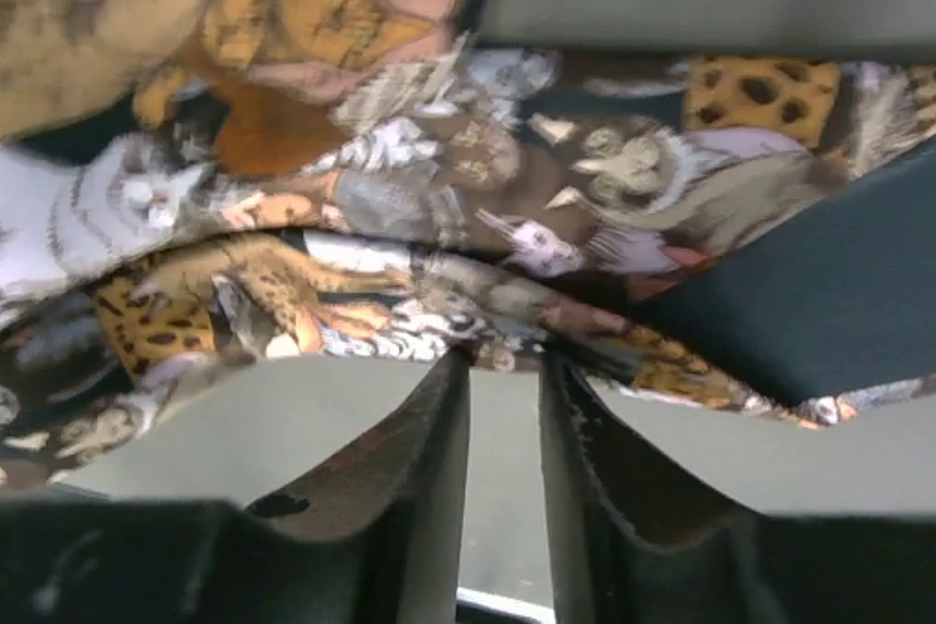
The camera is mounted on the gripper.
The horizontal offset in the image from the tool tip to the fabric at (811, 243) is 4.6 centimetres to the right.
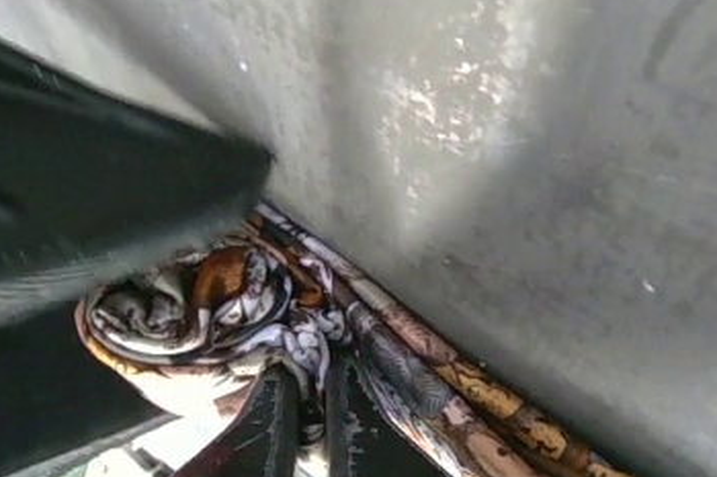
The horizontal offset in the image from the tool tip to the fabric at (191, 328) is 2.1 centimetres to the left.
